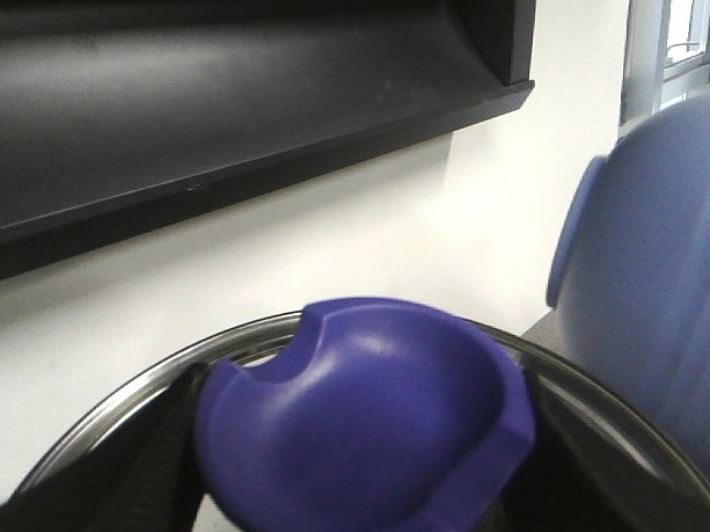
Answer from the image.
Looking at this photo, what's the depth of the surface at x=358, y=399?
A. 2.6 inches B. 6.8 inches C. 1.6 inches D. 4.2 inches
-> D. 4.2 inches
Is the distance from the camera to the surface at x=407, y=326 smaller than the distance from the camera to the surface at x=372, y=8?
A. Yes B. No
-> A. Yes
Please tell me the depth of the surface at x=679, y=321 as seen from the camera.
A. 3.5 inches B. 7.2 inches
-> B. 7.2 inches
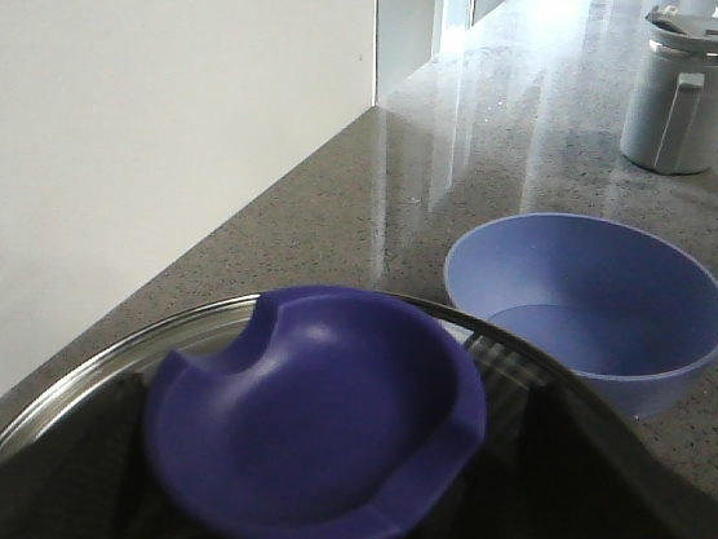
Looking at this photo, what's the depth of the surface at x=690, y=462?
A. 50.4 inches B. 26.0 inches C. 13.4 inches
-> C. 13.4 inches
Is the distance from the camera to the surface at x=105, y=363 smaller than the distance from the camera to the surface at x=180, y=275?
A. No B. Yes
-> B. Yes
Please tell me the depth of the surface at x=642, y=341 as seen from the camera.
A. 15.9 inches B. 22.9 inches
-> A. 15.9 inches
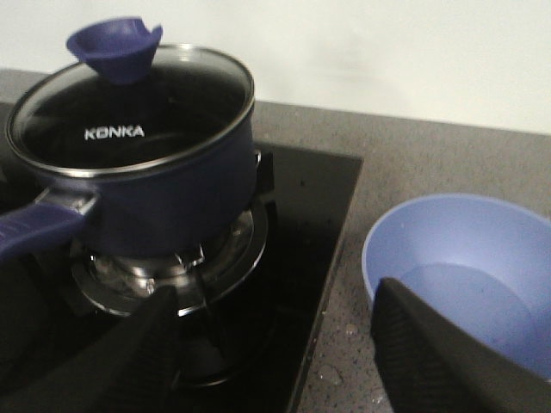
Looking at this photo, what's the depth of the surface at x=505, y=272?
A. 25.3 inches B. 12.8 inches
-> B. 12.8 inches
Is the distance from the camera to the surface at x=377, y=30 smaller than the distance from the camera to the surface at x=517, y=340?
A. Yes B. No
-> B. No
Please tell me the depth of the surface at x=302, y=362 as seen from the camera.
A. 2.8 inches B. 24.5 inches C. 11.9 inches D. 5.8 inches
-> C. 11.9 inches
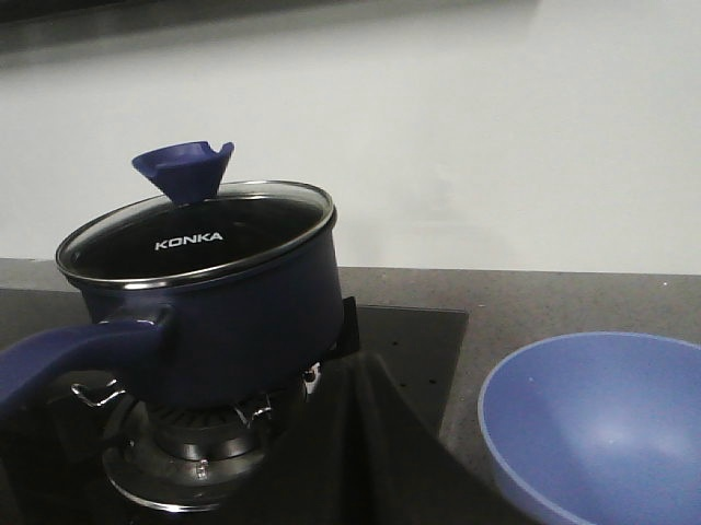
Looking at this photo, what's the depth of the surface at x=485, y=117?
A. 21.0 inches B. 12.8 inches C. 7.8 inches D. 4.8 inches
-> A. 21.0 inches
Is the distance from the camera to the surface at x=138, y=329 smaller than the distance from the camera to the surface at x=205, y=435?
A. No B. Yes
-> B. Yes
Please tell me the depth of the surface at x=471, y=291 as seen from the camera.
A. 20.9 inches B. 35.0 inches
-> A. 20.9 inches
